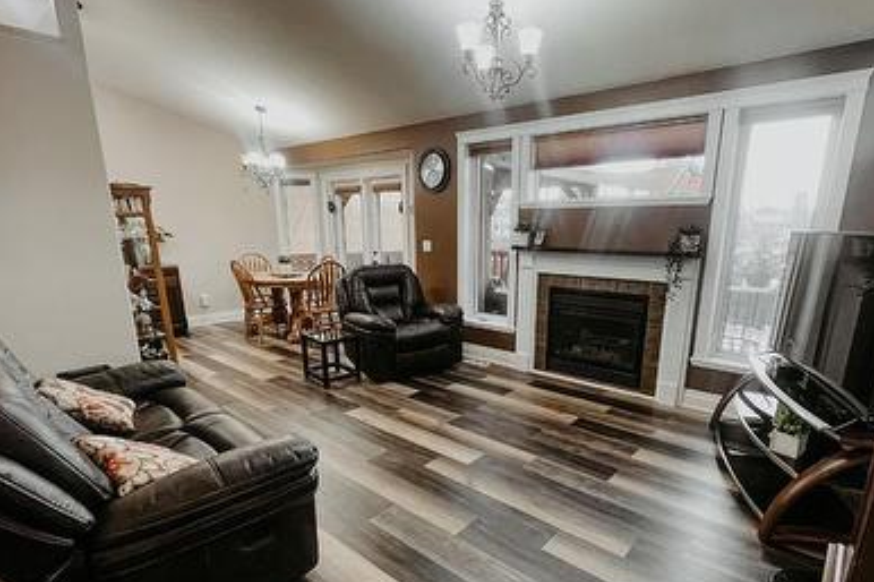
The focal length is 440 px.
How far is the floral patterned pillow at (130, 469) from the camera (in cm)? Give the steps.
Edge pixels: (77, 441), (196, 463)
True size: about 39.3 cm
Apparent size = sqrt((196 - 77)^2 + (463 - 441)^2) = 121 px
Depth = focal length * true size / apparent size = 440 * 39.3 / 121 = 142.9 cm
